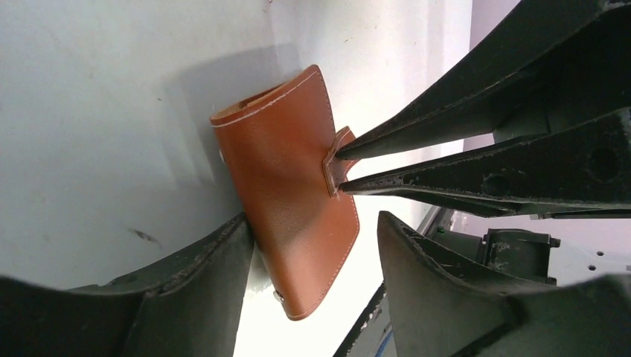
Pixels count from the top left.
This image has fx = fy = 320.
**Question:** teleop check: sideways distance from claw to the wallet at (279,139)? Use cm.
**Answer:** 1.3 cm to the left.

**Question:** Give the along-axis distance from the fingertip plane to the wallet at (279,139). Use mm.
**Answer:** Around 12 mm.

